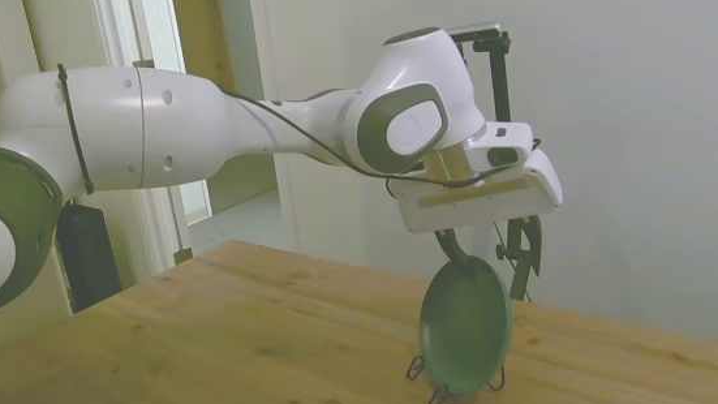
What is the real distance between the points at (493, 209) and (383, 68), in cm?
22.5
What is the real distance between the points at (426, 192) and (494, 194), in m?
0.082
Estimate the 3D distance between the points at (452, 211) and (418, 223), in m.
0.051
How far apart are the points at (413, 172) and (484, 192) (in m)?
0.091
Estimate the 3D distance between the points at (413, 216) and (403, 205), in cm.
2.1
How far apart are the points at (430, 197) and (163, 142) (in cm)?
36.7
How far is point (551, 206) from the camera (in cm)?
59.3
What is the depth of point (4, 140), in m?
0.387
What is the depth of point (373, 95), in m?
0.531
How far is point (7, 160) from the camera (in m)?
0.363
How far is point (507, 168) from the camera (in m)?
0.582
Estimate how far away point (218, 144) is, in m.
0.457
